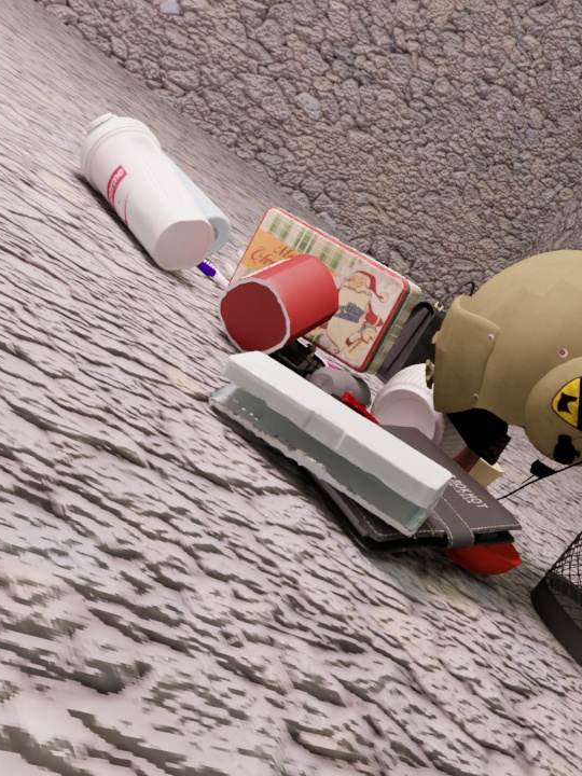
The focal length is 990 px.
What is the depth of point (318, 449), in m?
0.76
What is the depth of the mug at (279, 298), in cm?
102.6
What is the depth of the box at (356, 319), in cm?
109.3
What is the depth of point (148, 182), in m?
1.07
